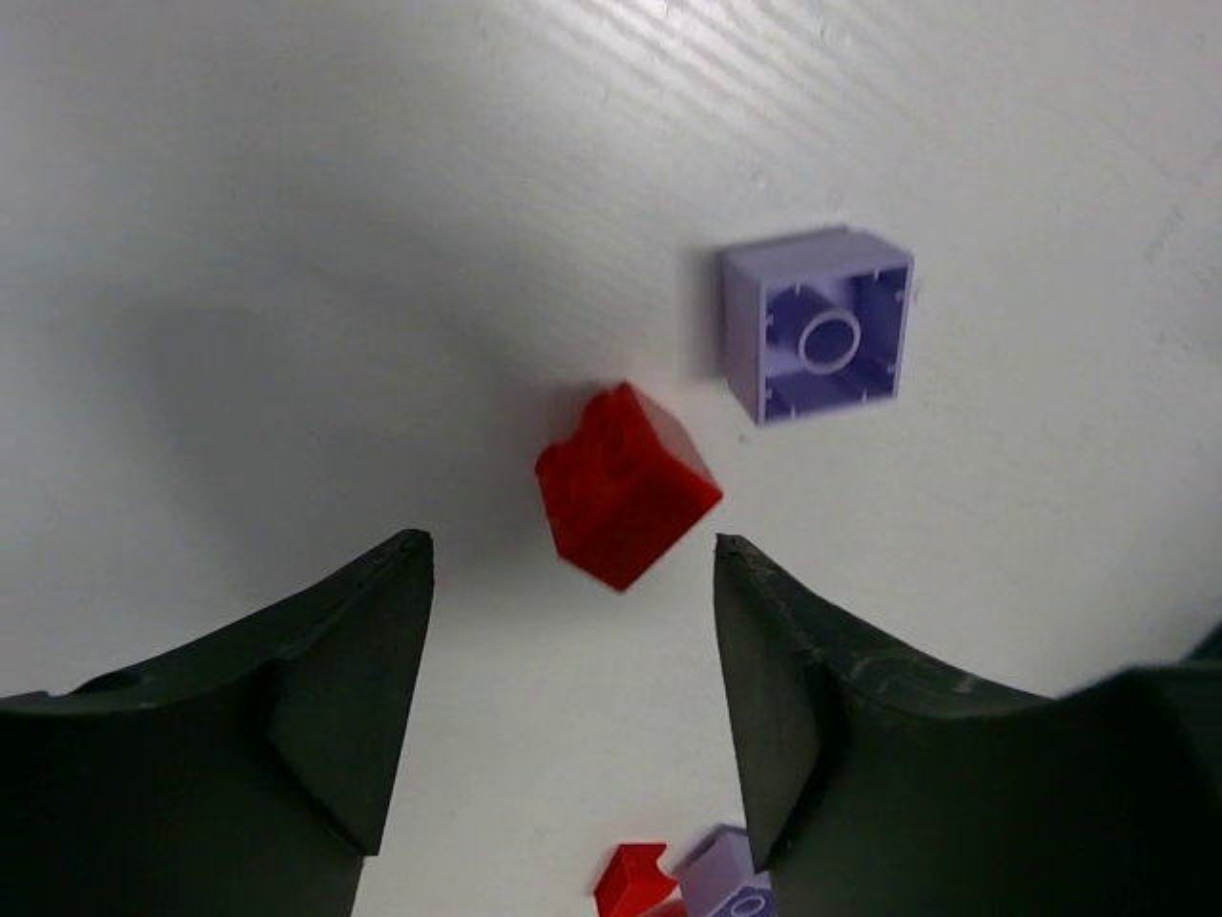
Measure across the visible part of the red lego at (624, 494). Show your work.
True size ≈ 3.3 cm
Edges: (571, 438), (671, 543)
Size in pixels = √((671 - 571)² + (543 - 438)²) = 145 px
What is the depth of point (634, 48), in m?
0.134
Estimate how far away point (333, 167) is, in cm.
13.4
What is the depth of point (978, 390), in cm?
19.3
